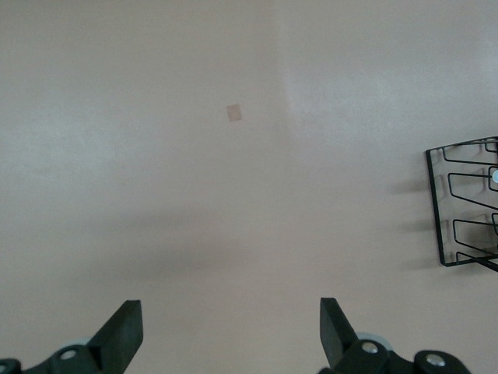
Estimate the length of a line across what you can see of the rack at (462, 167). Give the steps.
Real size: about 23.0 cm
Edges: (461, 142), (461, 264)
Apparent size = 264 - 142 = 122 px
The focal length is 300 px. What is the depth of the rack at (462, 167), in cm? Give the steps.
Depth = focal length * real size / apparent size = 300 * 23.0 / 122 = 56.6 cm
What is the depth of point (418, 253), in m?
0.575
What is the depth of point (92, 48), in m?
0.551
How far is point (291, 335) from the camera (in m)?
0.601
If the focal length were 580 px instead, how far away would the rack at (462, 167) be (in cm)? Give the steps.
Depth = focal length * real size / apparent size = 580 * 23.0 / 122 = 109.3 cm
